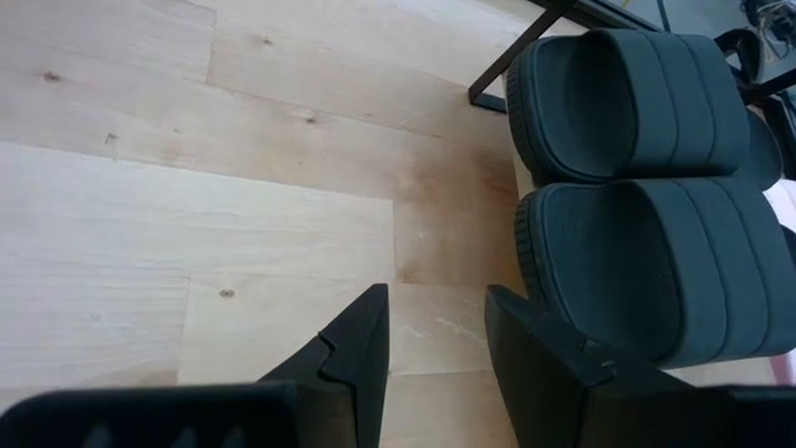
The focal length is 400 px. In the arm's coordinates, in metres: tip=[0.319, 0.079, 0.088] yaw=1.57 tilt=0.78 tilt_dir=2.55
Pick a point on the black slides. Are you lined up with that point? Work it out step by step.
Black slides: at (658, 269)
Going straight down, the gripper lands at: (321, 318)
Error right in the image: about 0.124 m
Error up in the image: about 0.019 m
Image right, in the arm's axes = (cos(yaw), sin(yaw)) = (cos(1.57), sin(1.57)) = (0.001, 1.000)
Image up, in the arm's axes = (-sin(yaw), cos(yaw)) = (-1.000, 0.001)
Move = error right * image right + error up * image up = 0.124 * (0.001, 1.000) + 0.019 * (-1.000, 0.001) = (-0.019, 0.124) m
Goal = tip + move = (0.319, 0.079) + (-0.019, 0.124) = (0.300, 0.203) m
Length of the move = sqrt((-0.019)^2 + 0.124^2) = 0.125 m
Lined up (within 0.02 m)? 0.125 >= 0.02, so no
